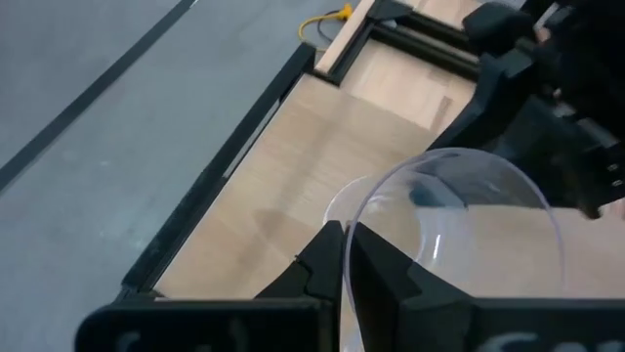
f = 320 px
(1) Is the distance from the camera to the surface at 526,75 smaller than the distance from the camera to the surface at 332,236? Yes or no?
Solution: No
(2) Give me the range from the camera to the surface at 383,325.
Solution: 6.6cm
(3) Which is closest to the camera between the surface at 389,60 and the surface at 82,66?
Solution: The surface at 389,60
